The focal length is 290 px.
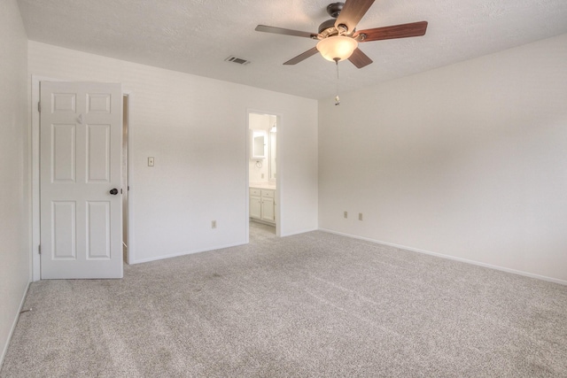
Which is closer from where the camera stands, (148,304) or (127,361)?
(127,361)

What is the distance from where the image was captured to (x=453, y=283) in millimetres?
2918

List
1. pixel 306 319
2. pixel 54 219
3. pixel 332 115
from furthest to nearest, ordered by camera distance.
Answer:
pixel 332 115
pixel 54 219
pixel 306 319

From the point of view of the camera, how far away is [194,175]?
400cm

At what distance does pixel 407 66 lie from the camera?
3.67m

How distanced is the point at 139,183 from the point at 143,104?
3.16ft

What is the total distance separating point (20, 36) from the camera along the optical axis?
251cm

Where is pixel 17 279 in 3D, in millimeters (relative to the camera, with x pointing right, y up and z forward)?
(-2070, -703, 2262)

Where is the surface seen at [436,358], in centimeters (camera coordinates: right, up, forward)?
(92, -102, 175)

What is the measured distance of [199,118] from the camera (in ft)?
13.2

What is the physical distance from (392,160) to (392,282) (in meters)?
2.00

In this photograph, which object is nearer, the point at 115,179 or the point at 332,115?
the point at 115,179

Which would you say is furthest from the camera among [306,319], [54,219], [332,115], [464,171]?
[332,115]

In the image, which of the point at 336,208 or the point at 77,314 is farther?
the point at 336,208

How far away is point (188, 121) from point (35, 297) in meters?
2.47

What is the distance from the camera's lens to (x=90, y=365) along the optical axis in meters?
1.68

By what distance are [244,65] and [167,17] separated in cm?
124

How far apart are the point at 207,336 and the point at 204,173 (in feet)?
8.24

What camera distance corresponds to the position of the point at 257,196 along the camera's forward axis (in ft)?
20.1

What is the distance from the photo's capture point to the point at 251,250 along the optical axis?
13.6 feet

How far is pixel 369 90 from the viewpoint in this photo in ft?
14.9

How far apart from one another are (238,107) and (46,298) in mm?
3188

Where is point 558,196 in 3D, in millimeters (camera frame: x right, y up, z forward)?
(2760, -71, 2918)
